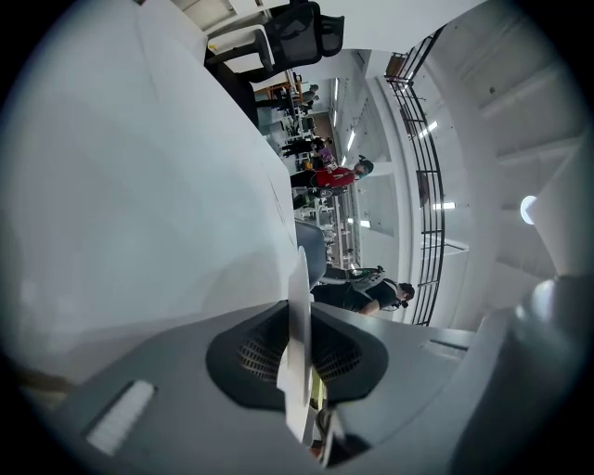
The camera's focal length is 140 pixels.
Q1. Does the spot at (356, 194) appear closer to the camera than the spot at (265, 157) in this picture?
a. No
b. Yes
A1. a.

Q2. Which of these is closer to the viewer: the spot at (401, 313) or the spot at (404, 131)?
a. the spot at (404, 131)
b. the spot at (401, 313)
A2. a.

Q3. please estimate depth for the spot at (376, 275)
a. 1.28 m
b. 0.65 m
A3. a.

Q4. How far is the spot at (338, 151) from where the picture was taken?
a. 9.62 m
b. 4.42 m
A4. b.

